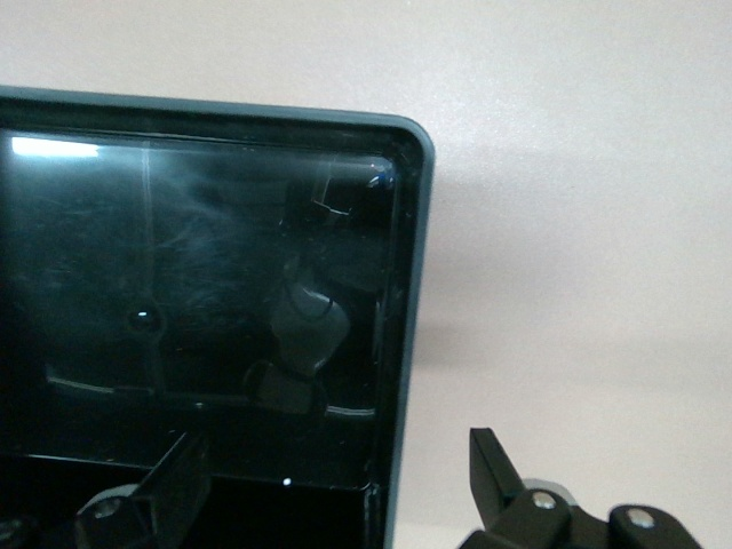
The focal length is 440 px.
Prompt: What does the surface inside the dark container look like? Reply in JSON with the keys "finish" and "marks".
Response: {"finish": "glossy and reflective", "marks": "faint whitish smudges"}

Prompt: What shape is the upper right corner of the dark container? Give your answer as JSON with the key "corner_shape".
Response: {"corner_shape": "rounded"}

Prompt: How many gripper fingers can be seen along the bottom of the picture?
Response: Two

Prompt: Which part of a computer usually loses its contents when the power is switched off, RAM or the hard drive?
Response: RAM

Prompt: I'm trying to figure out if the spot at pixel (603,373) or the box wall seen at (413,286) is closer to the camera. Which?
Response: box wall seen at (413,286)

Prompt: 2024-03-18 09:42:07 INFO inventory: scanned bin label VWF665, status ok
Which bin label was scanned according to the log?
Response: The scanned bin label was VWF665.

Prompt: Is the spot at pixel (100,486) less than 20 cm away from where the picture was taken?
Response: no

